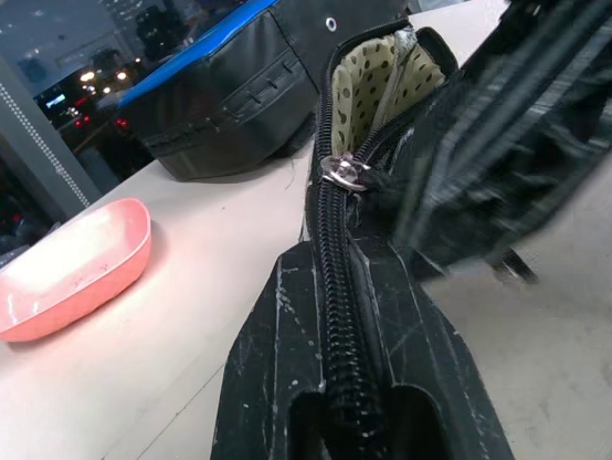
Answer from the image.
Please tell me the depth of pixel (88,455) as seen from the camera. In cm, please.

About 22.4 cm.

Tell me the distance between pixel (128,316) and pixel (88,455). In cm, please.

Looks like 11.7 cm.

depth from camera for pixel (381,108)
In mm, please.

Around 135 mm.

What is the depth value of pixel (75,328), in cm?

Pixel (75,328) sits about 34.5 cm away.

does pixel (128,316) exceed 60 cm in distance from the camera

no

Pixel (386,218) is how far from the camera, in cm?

9.4 cm.

